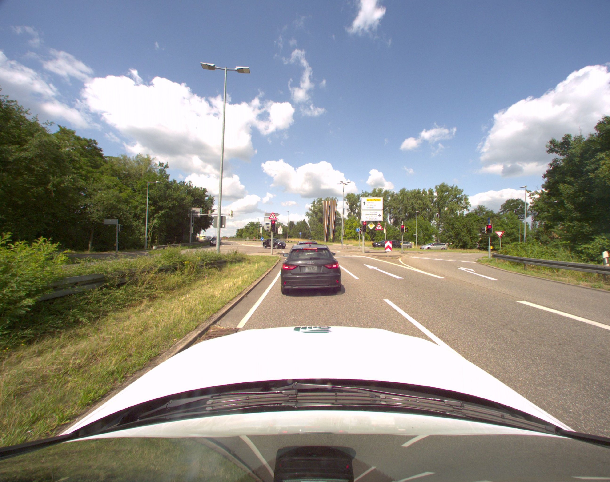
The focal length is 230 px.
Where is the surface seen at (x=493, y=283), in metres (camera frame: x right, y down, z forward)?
(6.64, 1.54, 8.21)

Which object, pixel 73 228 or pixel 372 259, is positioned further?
pixel 73 228

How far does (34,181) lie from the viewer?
46.6ft

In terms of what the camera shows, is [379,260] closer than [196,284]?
No

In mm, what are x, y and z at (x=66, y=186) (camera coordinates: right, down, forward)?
(-15939, -3423, 15011)

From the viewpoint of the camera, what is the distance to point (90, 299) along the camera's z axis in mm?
4044

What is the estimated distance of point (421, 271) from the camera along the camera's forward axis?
10652mm

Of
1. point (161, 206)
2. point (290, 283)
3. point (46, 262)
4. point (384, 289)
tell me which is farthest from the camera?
point (161, 206)

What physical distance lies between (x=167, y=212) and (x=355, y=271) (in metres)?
30.5

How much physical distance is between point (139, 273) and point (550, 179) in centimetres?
3128

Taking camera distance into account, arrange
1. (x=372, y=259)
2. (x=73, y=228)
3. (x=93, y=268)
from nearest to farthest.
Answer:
1. (x=93, y=268)
2. (x=372, y=259)
3. (x=73, y=228)

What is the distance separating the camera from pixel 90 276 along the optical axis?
4303 millimetres

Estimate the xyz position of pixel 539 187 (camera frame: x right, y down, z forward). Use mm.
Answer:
(33040, -7403, 32765)

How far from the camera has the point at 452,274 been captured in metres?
9.88

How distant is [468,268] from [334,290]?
33.2 feet

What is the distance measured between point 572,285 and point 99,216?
110 ft

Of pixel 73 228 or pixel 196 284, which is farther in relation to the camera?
pixel 73 228

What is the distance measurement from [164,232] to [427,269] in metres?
38.8

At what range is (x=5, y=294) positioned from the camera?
2743mm

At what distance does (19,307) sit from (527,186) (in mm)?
39537

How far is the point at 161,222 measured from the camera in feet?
104

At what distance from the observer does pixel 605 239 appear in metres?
13.7

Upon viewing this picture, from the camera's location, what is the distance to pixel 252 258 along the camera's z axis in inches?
612
